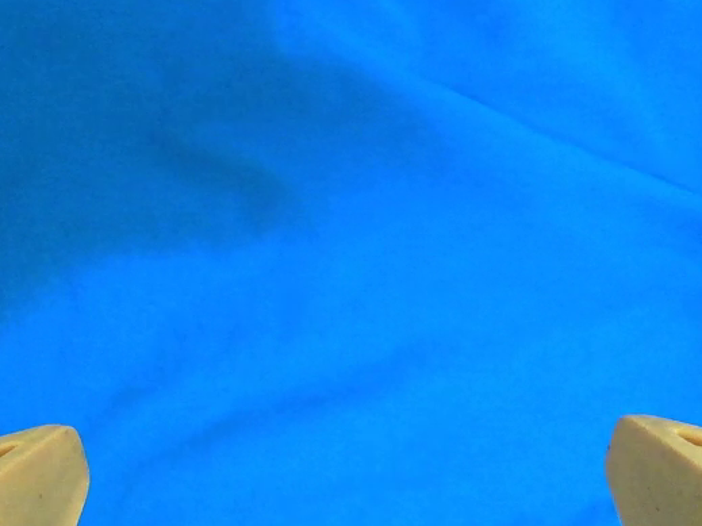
Required end-effector translation to the blue fabric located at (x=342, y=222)?
0.1 cm to the right; 0.1 cm up; 9.9 cm forward
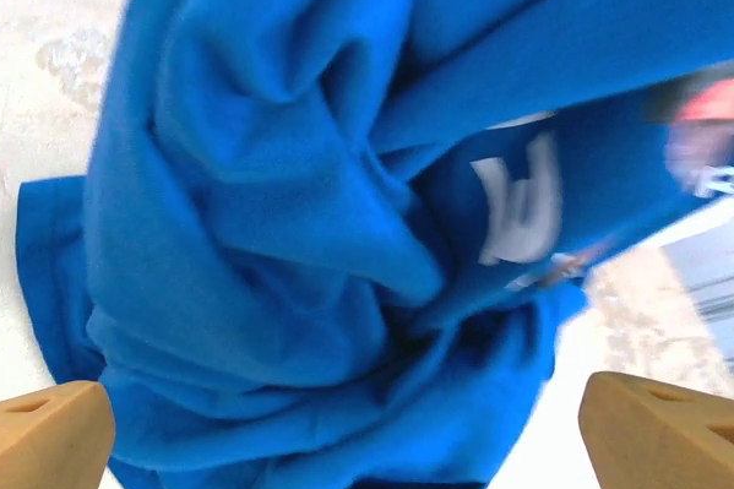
Required end-effector translation to the blue cloth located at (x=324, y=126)?
A. 0.3 cm to the left; 4.9 cm up; 1.9 cm forward
B. 0.3 cm to the left; 4.9 cm down; 1.9 cm forward
A
